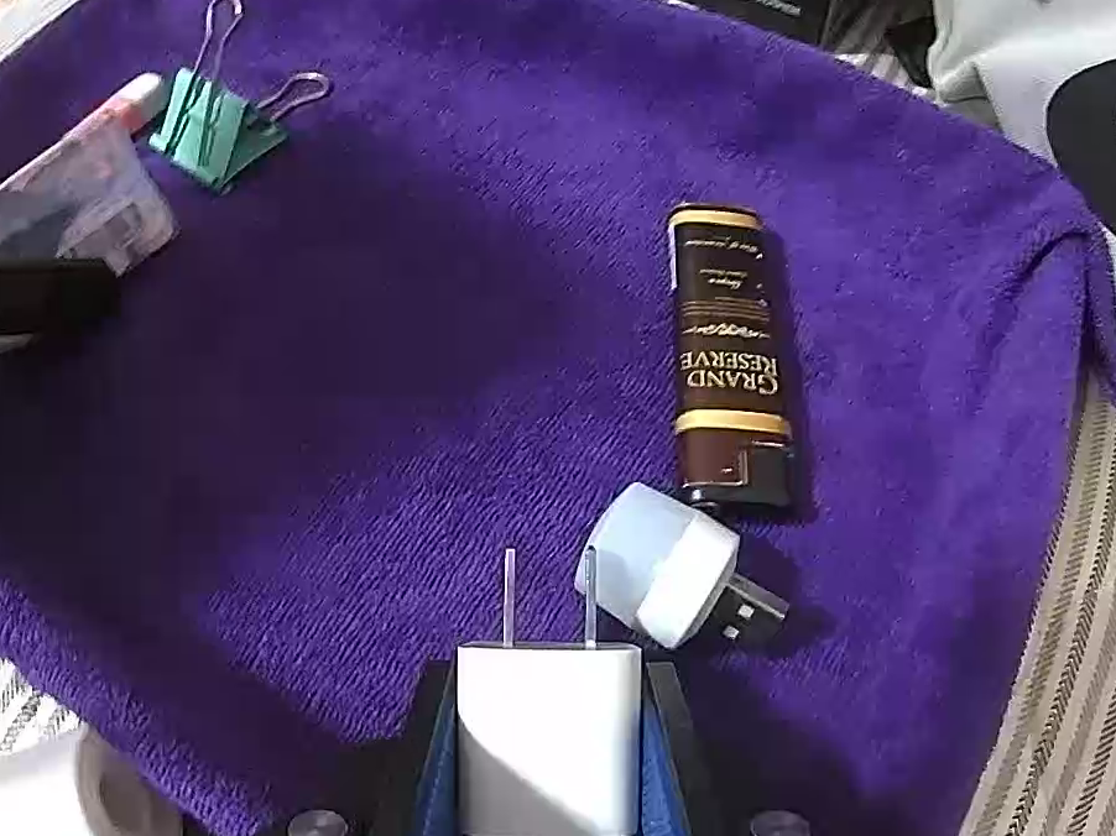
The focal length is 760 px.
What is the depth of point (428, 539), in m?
0.146
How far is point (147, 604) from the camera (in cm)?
14.1
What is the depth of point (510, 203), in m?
0.183
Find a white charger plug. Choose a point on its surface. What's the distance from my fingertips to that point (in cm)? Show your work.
Where the fingertips would meet: pixel (555, 701), depth: about 12.9 cm
White charger plug: pixel (548, 720), depth: about 10.4 cm
Forward = object depth - fingertip depth = 10.4 - 12.9 = -2.5 cm
Right of the fingertips: about -0.1 cm
Down from the fingertips: about -0.4 cm
Total distance = sqrt(forward^2 + right^2 + down^2) = sqrt((-2.5)^2 + (-0.1)^2 + (-0.4)^2) = 2.5 cm
